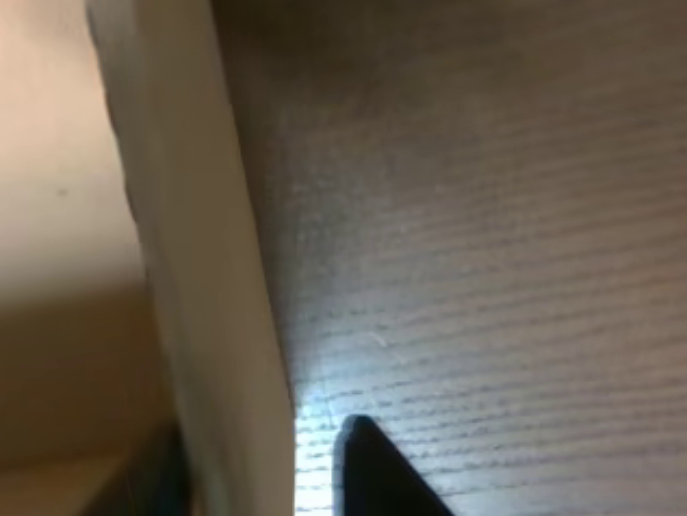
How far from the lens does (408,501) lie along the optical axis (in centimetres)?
7.4

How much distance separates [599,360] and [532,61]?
0.078 metres

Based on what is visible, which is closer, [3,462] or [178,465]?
[178,465]

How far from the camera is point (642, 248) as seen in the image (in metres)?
0.187

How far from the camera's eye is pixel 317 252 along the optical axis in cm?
18.2

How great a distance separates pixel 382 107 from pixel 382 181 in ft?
0.061

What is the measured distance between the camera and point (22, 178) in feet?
0.568

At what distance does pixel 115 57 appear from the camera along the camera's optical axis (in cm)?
7.8

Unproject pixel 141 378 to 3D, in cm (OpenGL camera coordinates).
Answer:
(-5.4, -3.2, -18.4)

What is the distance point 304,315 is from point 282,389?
0.82 inches

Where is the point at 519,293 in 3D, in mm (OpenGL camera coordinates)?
(44, -9, -187)

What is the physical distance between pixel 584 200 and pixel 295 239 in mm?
73

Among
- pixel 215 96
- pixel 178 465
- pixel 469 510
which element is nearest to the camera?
pixel 178 465

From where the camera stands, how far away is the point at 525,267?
186 mm

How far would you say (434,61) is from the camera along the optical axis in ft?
0.578

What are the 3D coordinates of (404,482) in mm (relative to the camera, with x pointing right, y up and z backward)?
(6, -24, -78)

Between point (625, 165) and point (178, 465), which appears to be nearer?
point (178, 465)

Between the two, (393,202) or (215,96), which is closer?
(215,96)

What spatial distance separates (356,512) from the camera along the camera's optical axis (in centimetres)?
7.7

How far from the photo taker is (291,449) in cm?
18.1

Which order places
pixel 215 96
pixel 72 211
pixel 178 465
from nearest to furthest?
1. pixel 178 465
2. pixel 215 96
3. pixel 72 211
